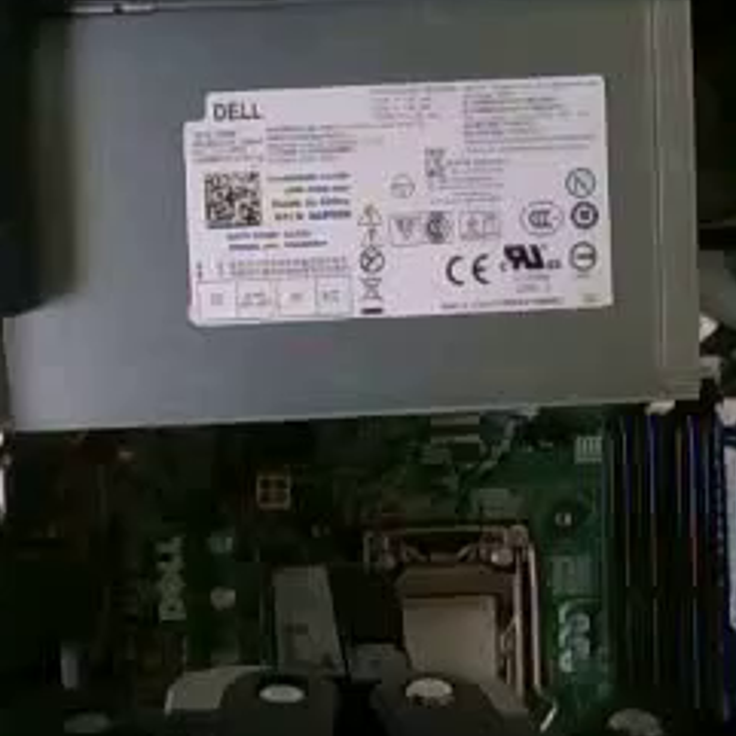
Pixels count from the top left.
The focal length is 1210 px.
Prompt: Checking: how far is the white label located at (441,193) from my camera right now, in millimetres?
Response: ~223 mm

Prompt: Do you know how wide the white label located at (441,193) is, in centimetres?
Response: ~4.2 cm

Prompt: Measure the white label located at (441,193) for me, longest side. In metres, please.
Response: ~0.077 m

